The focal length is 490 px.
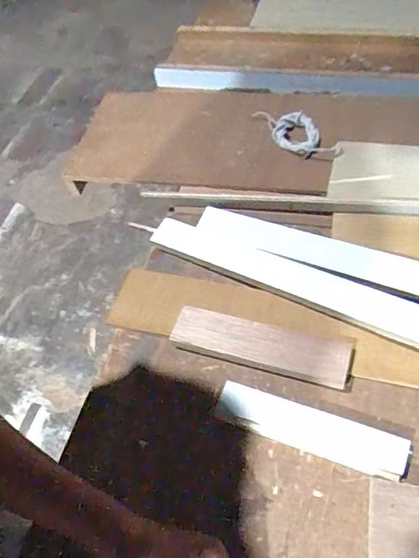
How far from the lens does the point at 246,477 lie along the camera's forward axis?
1.695 ft

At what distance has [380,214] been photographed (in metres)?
0.645

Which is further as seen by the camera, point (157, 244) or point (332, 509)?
point (157, 244)

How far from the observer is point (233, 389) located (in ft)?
1.822

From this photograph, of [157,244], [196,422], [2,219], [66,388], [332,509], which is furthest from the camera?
[2,219]

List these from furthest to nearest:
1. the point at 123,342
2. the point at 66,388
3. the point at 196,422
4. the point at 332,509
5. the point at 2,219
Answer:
the point at 2,219 > the point at 66,388 > the point at 123,342 > the point at 196,422 > the point at 332,509

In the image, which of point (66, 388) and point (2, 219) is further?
point (2, 219)

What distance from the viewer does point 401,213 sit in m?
0.637

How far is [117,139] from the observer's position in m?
0.847

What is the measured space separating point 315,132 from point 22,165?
159.4cm

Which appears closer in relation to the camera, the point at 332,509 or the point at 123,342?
the point at 332,509

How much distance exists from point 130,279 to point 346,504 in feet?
1.239

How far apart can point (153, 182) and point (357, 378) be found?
16.74 inches

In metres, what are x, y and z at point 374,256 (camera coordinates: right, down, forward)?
(0.209, -0.029, 0.614)

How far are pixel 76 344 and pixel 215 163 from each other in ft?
3.113

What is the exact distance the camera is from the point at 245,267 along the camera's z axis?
64.7cm

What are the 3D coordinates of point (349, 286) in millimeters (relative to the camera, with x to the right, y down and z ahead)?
(172, 9, 598)

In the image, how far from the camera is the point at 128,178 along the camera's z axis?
0.774 meters

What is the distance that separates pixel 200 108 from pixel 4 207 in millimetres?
1307

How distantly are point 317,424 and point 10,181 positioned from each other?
180.7cm

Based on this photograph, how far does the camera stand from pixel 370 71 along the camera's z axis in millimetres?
812

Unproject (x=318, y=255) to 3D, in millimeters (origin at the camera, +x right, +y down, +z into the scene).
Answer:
(142, -31, 632)

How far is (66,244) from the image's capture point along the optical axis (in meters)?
1.744
